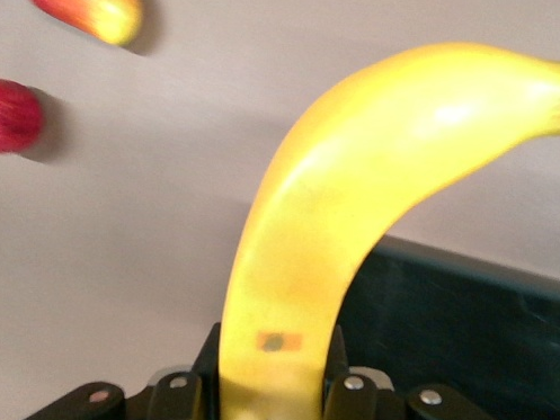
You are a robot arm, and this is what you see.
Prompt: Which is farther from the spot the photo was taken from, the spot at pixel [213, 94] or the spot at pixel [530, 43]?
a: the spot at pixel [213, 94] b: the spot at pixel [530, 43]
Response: a

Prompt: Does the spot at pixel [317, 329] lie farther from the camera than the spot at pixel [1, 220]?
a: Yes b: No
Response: b

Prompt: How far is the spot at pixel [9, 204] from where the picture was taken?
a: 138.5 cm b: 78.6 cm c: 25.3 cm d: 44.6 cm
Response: d

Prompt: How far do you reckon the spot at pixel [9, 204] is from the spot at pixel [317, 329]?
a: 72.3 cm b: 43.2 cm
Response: b

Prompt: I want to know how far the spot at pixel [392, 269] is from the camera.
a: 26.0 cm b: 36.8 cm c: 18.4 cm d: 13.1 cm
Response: b

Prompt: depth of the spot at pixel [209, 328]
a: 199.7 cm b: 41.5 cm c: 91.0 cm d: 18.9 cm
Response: b

